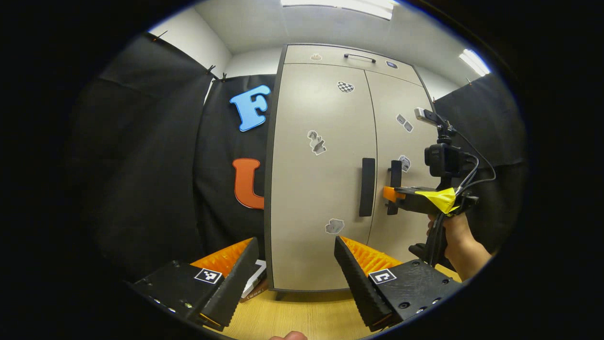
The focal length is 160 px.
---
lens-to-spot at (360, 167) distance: 34.0 centimetres
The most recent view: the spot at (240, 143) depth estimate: 79.7 centimetres
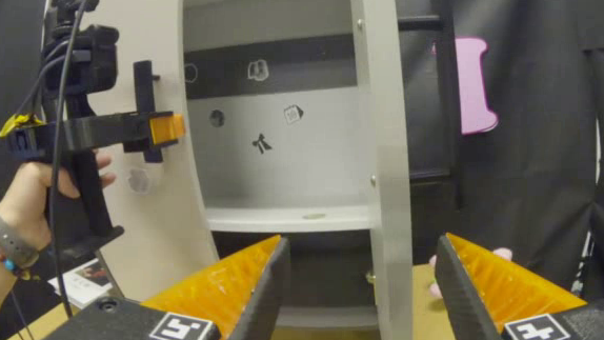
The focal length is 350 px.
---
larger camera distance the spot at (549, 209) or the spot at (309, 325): the spot at (549, 209)
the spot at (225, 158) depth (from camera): 76.2 centimetres
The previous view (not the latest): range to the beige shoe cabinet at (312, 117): 34.2 centimetres
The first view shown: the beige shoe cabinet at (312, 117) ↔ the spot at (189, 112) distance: 73.1 centimetres
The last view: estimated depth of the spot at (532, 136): 83.9 centimetres
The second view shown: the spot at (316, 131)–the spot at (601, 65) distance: 88.0 centimetres
